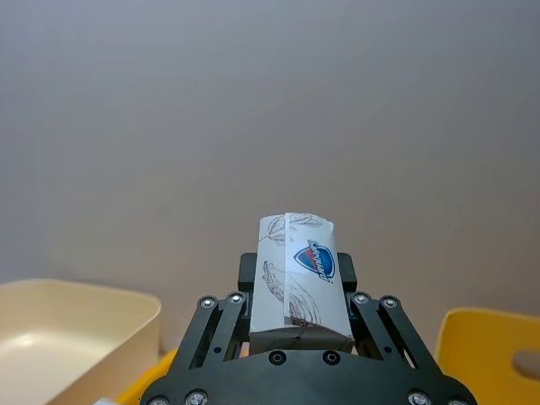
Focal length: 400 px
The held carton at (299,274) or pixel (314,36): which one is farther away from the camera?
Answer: pixel (314,36)
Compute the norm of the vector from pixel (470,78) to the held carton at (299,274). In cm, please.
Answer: roughly 29.8 centimeters
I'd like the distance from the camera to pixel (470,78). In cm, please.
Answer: roughly 35.2 centimeters
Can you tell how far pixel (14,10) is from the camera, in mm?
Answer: roughly 508 millimeters
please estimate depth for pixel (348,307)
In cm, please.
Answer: roughly 15.3 centimeters
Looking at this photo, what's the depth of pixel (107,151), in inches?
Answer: roughly 19.5 inches
